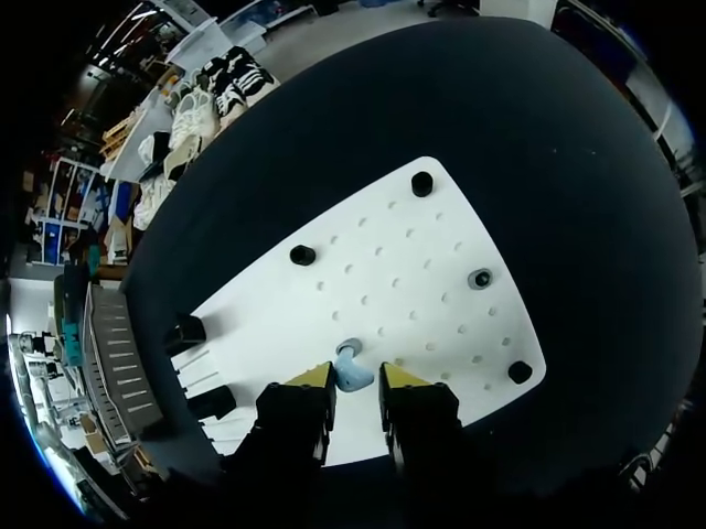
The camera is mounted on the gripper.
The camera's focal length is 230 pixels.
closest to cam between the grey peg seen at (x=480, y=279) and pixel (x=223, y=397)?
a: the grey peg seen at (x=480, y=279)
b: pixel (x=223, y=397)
a
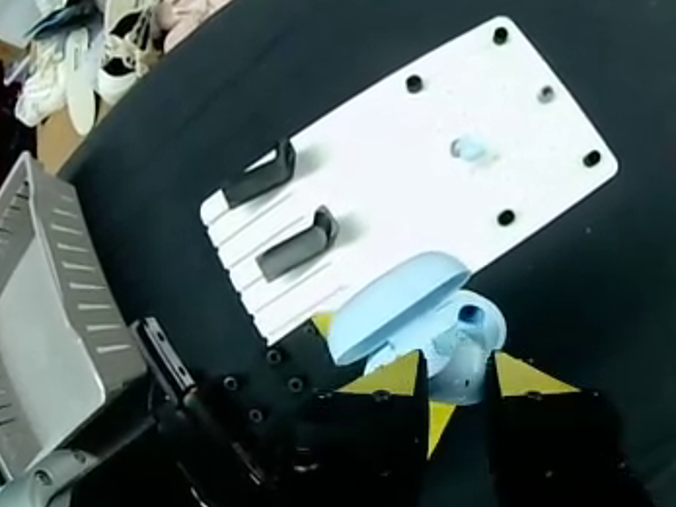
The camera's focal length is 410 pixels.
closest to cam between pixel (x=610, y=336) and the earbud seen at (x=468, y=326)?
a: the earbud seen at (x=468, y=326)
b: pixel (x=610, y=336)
a
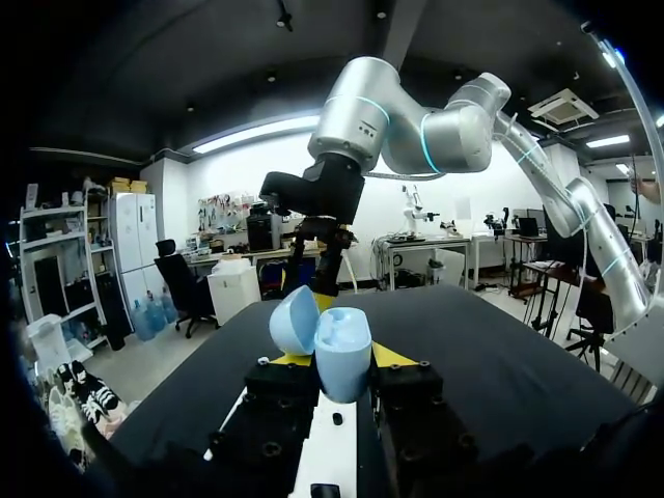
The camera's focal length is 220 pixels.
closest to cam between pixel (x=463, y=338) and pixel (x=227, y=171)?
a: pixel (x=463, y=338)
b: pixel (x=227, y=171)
a
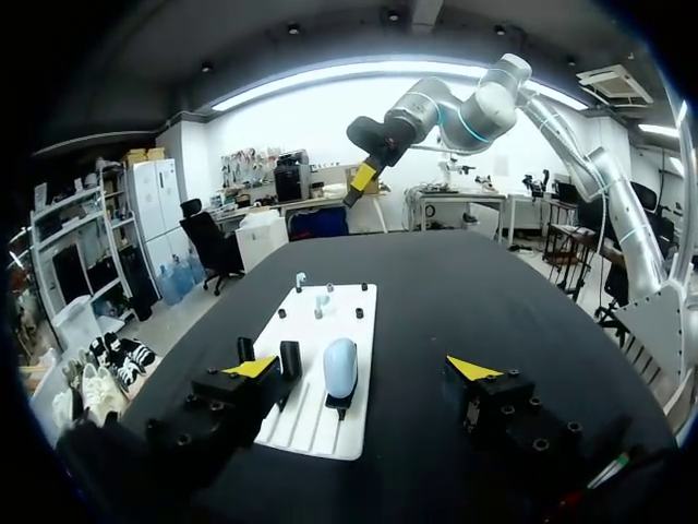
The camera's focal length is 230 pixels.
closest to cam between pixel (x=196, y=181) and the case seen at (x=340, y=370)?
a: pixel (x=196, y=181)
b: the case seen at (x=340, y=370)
b
